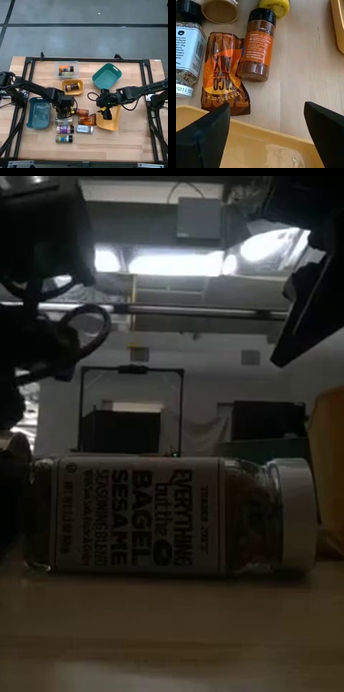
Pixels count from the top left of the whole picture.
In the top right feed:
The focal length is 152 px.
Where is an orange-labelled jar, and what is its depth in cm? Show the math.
Location: (257, 46)
Edges: (244, 42), (272, 46)
Size in pixels = √((272 - 244)² + (46 - 42)²) = 28 px
True size ≈ 4.1 cm
Distance from the camera = focal length × true size / size in pixels = 152 × 4.1 / 28 = 22.3 cm
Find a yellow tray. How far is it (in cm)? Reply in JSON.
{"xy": [243, 130], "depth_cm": 21.9}
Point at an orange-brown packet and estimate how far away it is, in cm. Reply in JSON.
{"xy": [223, 74], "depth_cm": 21.9}
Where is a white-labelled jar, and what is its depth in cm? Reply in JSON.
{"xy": [180, 56], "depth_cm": 20.7}
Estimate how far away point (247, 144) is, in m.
0.218
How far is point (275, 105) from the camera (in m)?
0.232
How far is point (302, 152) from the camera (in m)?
0.213
